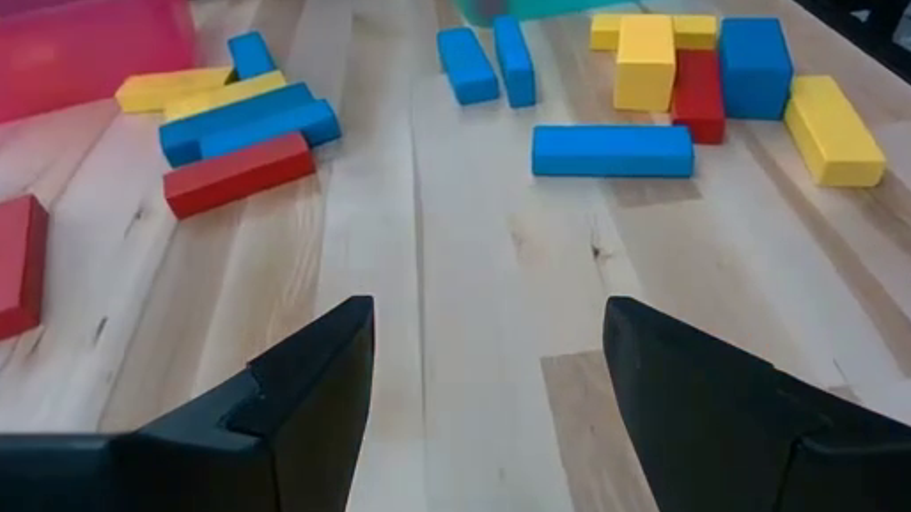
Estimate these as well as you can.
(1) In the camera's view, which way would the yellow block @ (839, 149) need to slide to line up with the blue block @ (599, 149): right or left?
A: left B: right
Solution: A
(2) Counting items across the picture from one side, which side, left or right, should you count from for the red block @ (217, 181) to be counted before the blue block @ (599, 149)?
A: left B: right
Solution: A
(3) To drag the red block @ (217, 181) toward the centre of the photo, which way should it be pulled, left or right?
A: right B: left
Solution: A
